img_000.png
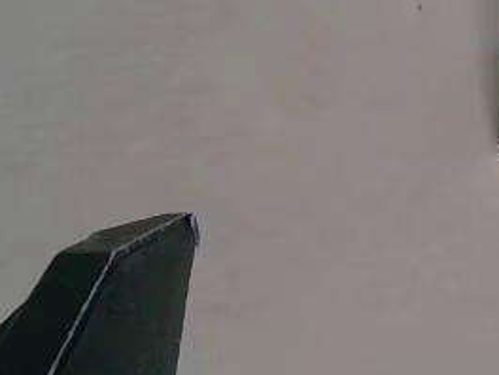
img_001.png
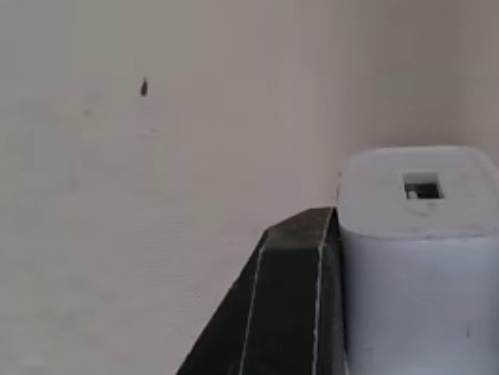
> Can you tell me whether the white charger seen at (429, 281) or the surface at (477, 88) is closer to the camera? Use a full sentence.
When the white charger seen at (429, 281) and the surface at (477, 88) are compared by distance to the camera, the closer is the white charger seen at (429, 281).
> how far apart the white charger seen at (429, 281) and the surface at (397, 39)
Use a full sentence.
distance from the white charger seen at (429, 281) to the surface at (397, 39) is roughly 5.8 cm
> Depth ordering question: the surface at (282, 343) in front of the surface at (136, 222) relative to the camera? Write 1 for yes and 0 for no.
1
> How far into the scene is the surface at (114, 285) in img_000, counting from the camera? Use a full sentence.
In camera coordinates, the surface at (114, 285) in img_000 has a depth of 7.7 cm.
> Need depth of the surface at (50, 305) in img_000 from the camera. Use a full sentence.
The camera is separated from the surface at (50, 305) in img_000 by 7.2 cm.
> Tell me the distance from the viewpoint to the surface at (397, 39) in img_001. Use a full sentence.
In camera coordinates, the surface at (397, 39) in img_001 has a depth of 13.0 cm.
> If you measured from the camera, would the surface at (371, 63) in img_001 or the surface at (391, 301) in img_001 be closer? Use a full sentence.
In the comparison between the surface at (371, 63) in img_001 and the surface at (391, 301) in img_001, the closer to the camera is the surface at (391, 301) in img_001.
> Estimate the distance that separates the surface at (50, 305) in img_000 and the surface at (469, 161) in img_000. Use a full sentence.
The direct distance between the surface at (50, 305) in img_000 and the surface at (469, 161) in img_000 works out to 21.0 cm.
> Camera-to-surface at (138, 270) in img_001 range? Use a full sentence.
The picture puts the surface at (138, 270) in img_001 at a depth of 14.7 cm.
